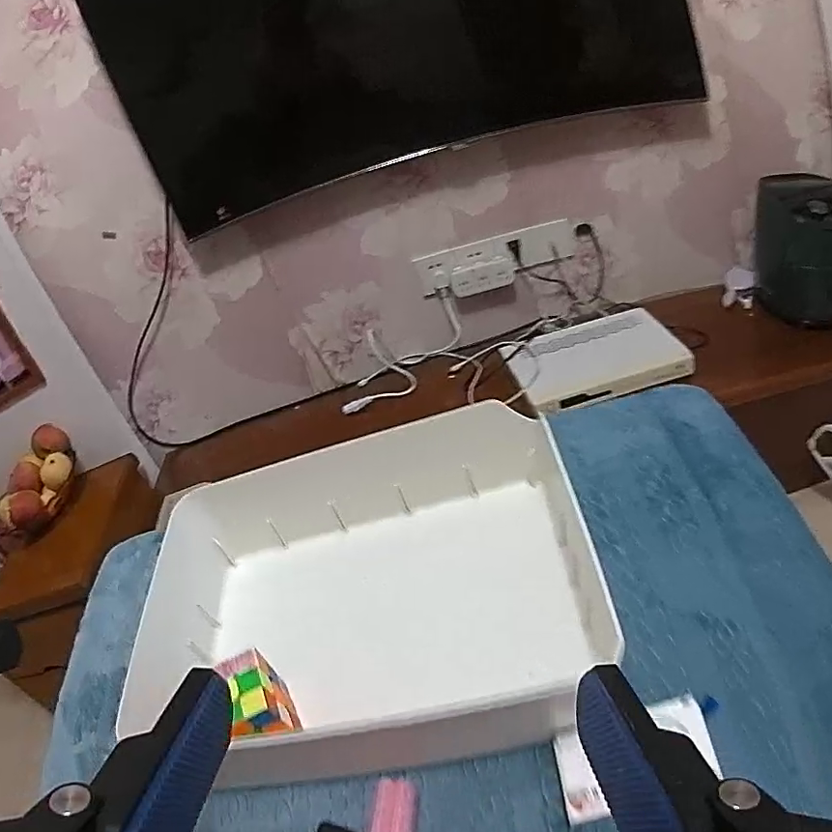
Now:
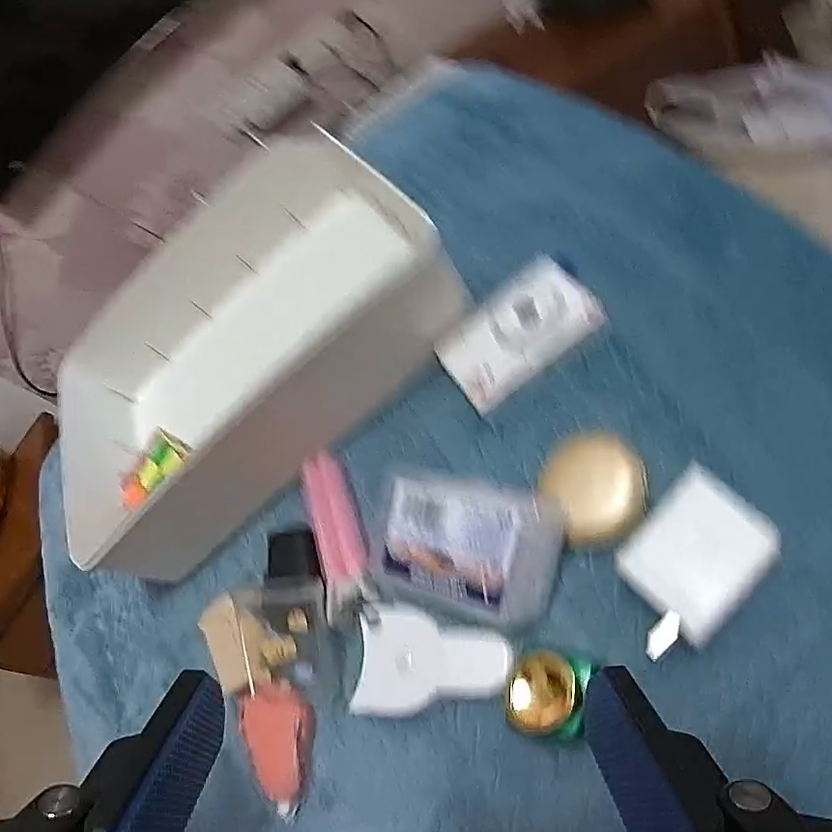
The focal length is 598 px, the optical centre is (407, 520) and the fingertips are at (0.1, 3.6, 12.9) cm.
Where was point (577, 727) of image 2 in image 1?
out of view
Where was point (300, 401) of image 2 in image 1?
[414, 736]
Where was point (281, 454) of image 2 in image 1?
[368, 761]
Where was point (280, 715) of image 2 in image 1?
out of view
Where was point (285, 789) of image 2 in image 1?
out of view
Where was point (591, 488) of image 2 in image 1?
out of view
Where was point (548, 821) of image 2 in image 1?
out of view
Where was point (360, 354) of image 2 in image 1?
[491, 722]
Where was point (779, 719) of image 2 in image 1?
out of view
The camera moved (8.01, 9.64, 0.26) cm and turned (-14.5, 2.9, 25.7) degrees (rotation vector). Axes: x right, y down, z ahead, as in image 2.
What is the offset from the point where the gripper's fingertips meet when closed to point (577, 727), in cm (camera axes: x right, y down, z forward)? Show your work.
Match in image 1: out of view, so can't triangulate
Depth ≈ 23.2 cm
Right of the camera ≈ 7.1 cm
Down from the camera ≈ 8.6 cm
Offset = (right, down, depth) - fingertips = (7.1, 8.6, 23.2) - (0.1, 3.6, 12.9) = (7.0, 5.0, 10.3) cm
Would closing now pinch that exact spot? no
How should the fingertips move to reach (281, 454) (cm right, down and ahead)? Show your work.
Match in image 1: (368, 761)
Lens distortion: too large to triangulate
Depth ≈ 35.5 cm
Right of the camera = (x - centre x) × depth / focal length = (281 - 407) × 35.5 / 598 = -7.5 cm
Down from the camera = (y - centre y) × depth / focal length = (454 - 520) × 35.5 / 598 = -3.9 cm
Offset = (right, down, depth) - fingertips = (-7.5, -3.9, 35.5) - (0.1, 3.6, 12.9) = (-7.6, -7.5, 22.6) cm
Would closing now pinch that exact spot? no
